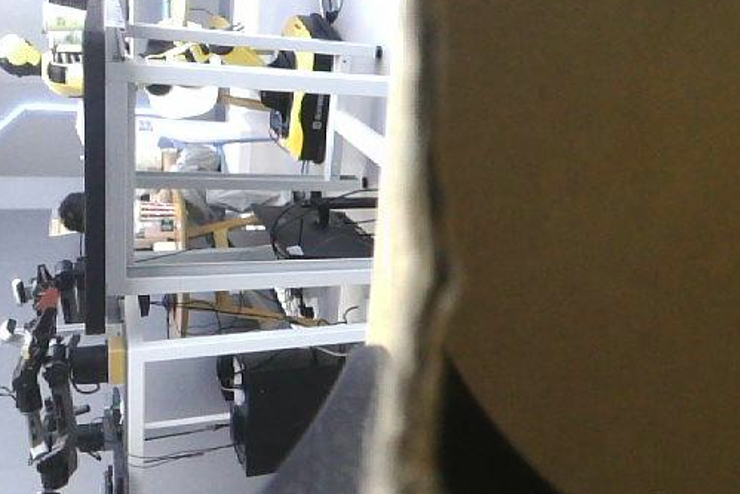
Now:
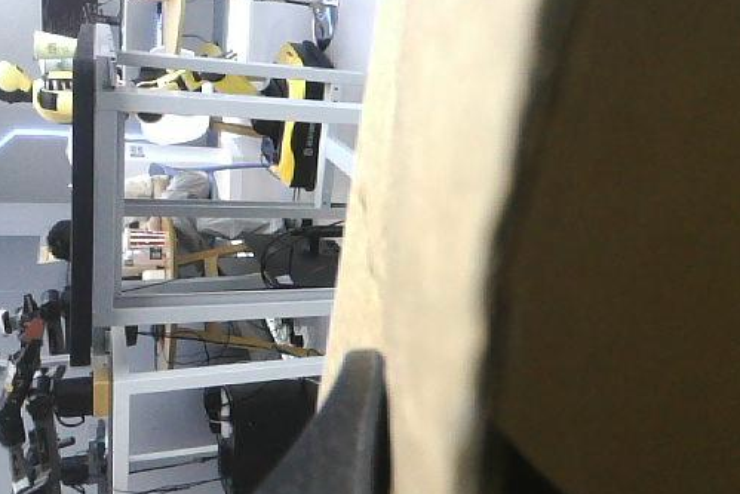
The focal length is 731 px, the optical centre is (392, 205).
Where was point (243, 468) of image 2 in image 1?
[256, 434]
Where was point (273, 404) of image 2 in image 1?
[284, 373]
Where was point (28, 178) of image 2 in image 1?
[38, 152]
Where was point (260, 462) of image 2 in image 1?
[271, 429]
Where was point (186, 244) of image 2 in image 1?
[196, 216]
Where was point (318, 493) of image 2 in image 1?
on the gripper
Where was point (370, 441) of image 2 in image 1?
on the gripper
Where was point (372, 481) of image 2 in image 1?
on the gripper
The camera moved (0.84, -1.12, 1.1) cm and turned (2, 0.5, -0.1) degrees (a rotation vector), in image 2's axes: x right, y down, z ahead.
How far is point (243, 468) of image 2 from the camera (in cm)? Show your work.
Match in image 1: (256, 434)
Lens distortion: small
Without the rotation = (256, 434) rotated by (-2, -0.5, 0.1) degrees = (247, 463)
Disparity in y = 463 - 468 = -5 px, too small to triangulate
Depth by eye: about 261.2 cm
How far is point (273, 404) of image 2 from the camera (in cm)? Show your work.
Match in image 1: (284, 373)
Lens distortion: small
Without the rotation = (284, 373) rotated by (-2, -0.5, 0.1) degrees = (276, 400)
Disparity in y = 400 - 404 = -4 px, too small to triangulate
Depth by eye: about 269.2 cm
